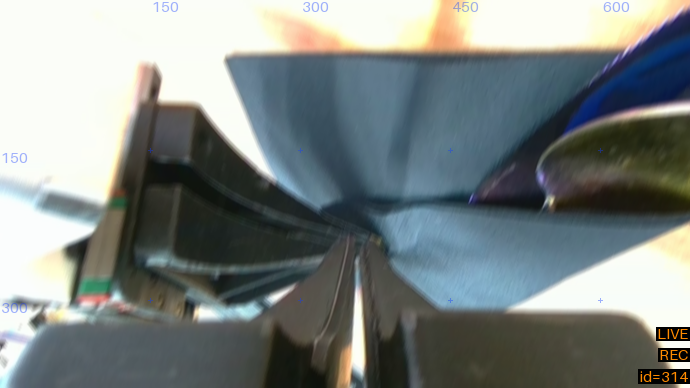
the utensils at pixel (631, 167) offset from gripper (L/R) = right: 7.0 centimetres
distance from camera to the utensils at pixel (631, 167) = 10.3 centimetres
